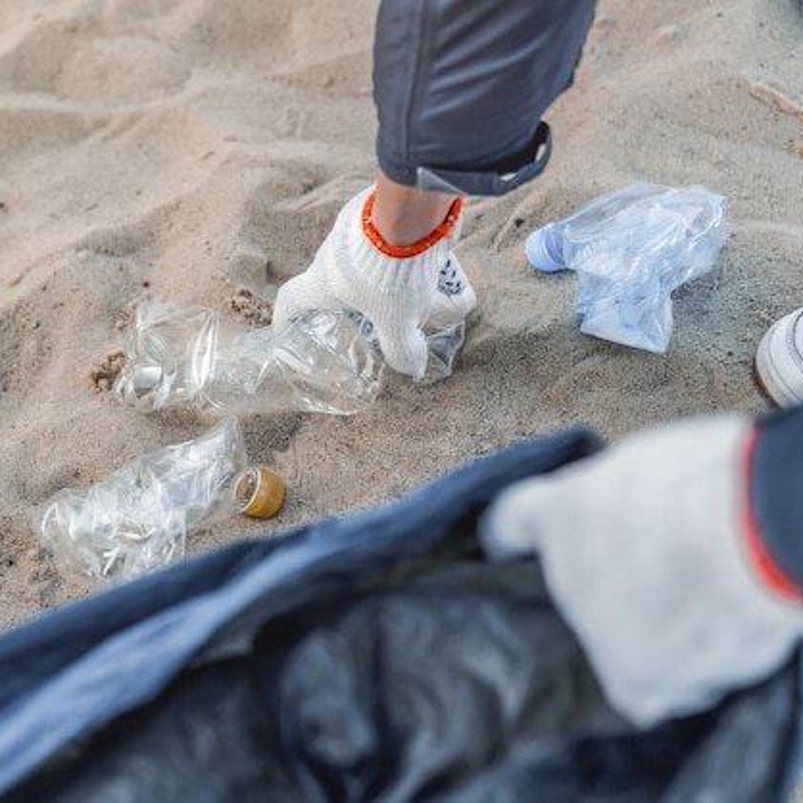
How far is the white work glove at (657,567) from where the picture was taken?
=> It's roughly 66.6cm from the lens.
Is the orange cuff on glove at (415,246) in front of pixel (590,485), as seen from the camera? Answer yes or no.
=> no
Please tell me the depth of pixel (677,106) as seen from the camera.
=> Close to 130.7cm.
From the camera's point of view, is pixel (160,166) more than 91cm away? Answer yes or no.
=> yes
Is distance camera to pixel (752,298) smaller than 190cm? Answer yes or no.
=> yes
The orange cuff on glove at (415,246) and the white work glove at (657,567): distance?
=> My estimate is 45.2cm.
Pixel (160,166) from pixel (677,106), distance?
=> Looks like 44.9cm.
